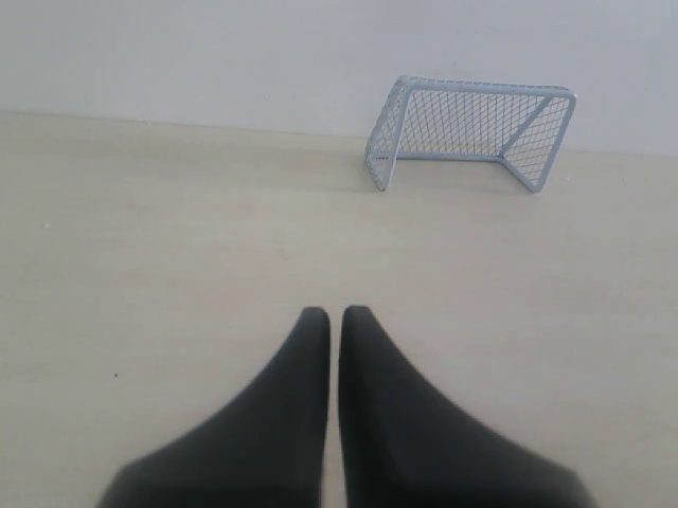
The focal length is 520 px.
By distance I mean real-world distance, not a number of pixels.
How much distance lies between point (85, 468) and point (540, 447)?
267mm

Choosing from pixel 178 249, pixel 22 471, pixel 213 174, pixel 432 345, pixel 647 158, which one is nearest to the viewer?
pixel 22 471

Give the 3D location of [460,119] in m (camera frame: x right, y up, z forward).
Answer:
(0.157, 0.142, 0.665)

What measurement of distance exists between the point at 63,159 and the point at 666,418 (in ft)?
1.956

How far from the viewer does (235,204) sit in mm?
529

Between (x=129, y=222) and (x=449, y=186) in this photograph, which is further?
(x=449, y=186)

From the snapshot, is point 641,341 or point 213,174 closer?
point 641,341

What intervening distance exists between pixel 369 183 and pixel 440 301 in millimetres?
212

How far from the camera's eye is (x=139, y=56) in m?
0.632

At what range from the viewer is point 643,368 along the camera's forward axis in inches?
15.56

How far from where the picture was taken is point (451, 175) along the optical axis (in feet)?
2.137

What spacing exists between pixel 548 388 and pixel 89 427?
298 mm

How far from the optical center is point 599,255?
526 millimetres

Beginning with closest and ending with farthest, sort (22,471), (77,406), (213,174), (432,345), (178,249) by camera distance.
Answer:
(22,471)
(77,406)
(432,345)
(178,249)
(213,174)

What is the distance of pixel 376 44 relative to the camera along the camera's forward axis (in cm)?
65.0

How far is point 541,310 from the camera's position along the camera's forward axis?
43.9 cm

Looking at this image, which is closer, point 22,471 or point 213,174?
point 22,471

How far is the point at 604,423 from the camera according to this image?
346mm

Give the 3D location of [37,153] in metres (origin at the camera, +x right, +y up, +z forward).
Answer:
(-0.325, 0.083, 0.573)

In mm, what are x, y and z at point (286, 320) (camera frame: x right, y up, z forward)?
(-38, -68, 396)

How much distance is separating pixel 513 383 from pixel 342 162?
360 millimetres

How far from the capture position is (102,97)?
0.656 m
